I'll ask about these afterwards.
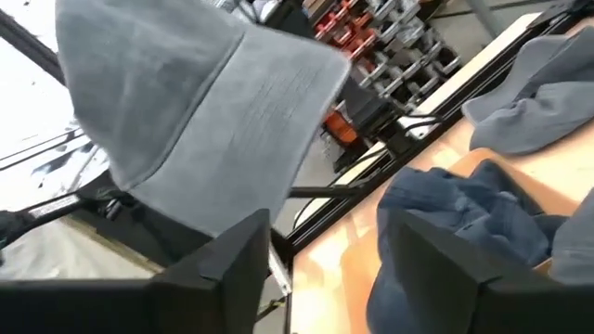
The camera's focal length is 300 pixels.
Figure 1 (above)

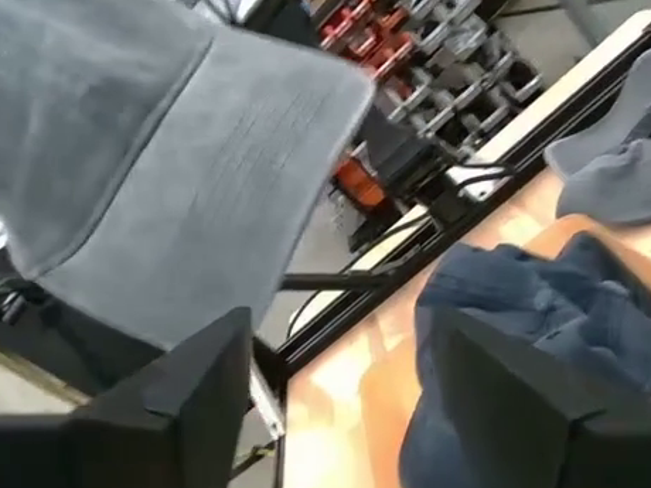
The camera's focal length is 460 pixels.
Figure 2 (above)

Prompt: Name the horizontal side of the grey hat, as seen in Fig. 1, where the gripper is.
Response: left

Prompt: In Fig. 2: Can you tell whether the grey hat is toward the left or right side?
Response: right

